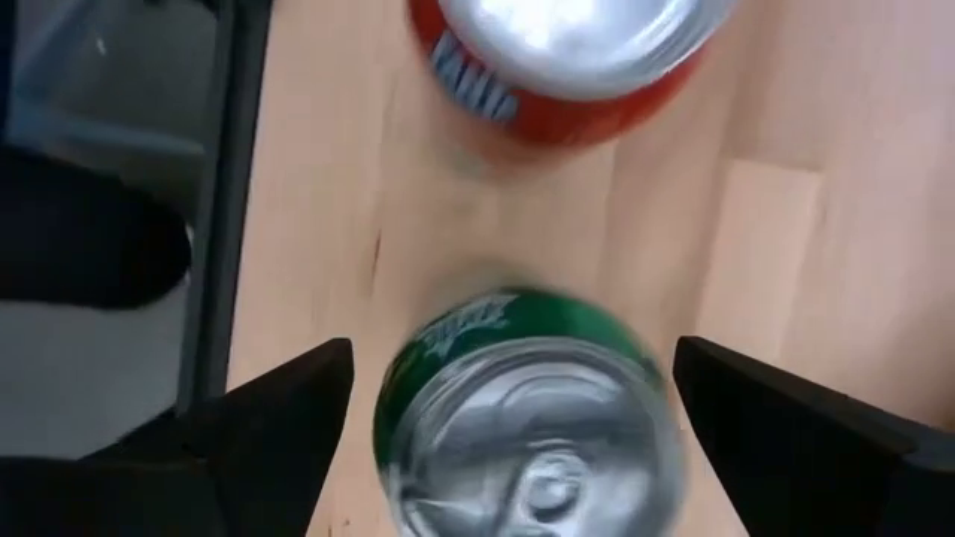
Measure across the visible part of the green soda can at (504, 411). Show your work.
Real span ≈ 5.7 cm
Opposite edges: (375, 411), (670, 411)
Apparent span = 670 - 375 = 295 px
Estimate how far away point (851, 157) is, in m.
0.211
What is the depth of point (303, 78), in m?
0.199
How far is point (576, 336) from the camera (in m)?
0.090
